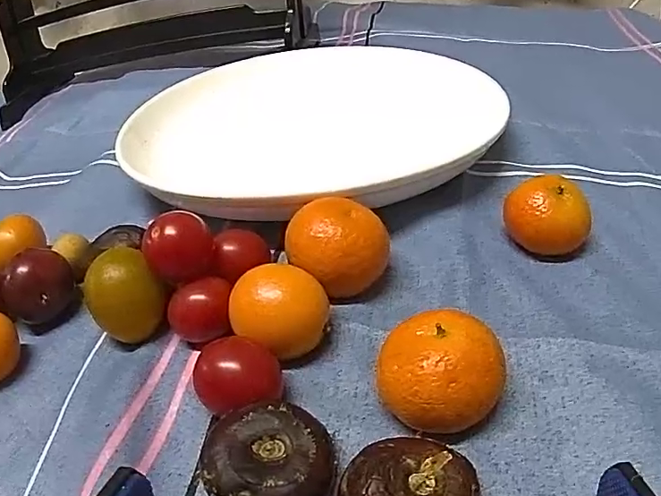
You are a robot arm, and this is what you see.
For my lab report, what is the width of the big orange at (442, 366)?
0.043 meters

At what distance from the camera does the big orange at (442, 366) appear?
0.173 meters

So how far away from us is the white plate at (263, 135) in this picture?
0.370 meters

